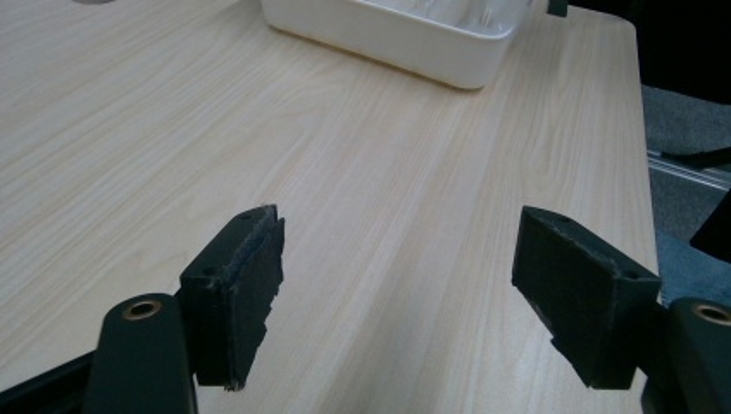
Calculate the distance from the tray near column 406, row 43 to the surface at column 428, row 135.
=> 8.0 cm
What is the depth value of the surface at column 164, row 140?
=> 24.6 cm
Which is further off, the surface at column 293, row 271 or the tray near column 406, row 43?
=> the tray near column 406, row 43
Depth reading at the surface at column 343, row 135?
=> 26.1 cm
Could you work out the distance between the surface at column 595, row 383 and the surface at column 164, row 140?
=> 26.1 cm
